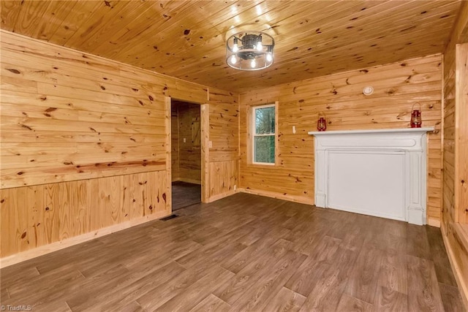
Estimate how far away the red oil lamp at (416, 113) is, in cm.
307.8
